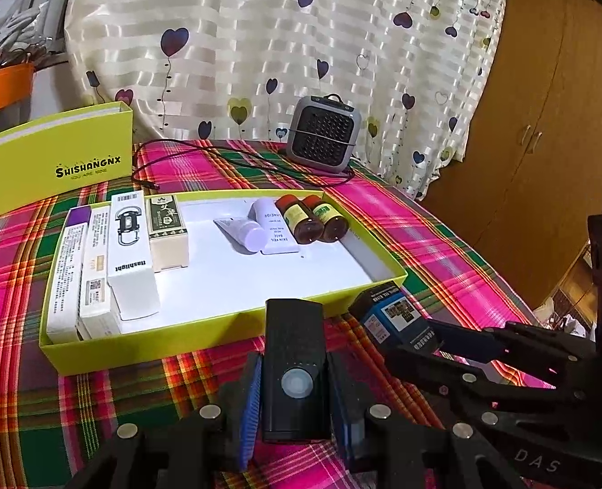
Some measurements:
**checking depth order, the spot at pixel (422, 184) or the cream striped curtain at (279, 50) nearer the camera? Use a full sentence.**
When the spot at pixel (422, 184) and the cream striped curtain at (279, 50) are compared by distance to the camera, the closer is the cream striped curtain at (279, 50).

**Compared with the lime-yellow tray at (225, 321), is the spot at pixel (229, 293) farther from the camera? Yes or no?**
yes

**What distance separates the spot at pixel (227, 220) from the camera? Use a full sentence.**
Looking through the camera, the spot at pixel (227, 220) is about 0.279 meters away.

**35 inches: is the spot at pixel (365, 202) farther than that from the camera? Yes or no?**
no

